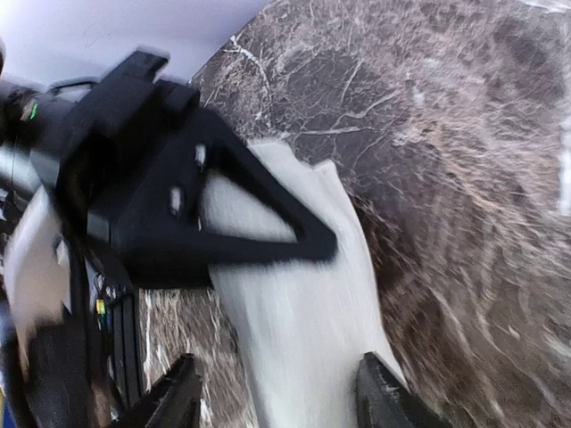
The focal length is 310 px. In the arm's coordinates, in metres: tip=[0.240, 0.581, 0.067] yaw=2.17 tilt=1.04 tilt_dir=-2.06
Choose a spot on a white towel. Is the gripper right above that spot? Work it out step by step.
White towel: pixel (306, 318)
Where the gripper would land: (279, 369)
Gap right in the image: about 0.008 m
Gap up in the image: about 0.019 m
Image right, in the arm's axes = (cos(yaw), sin(yaw)) = (cos(2.17), sin(2.17)) = (-0.564, 0.826)
Image up, in the arm's axes = (-sin(yaw), cos(yaw)) = (-0.826, -0.564)
Move = gap right * image right + gap up * image up = 0.008 * (-0.564, 0.826) + 0.019 * (-0.826, -0.564) = (-0.020, -0.004) m
Target = tip + move = (0.240, 0.581) + (-0.020, -0.004) = (0.220, 0.577) m
Length of the move = sqrt((-0.020)^2 + (-0.004)^2) = 0.02040 m
Lined up (within 0.02 m)? 0.02040 >= 0.02, so no
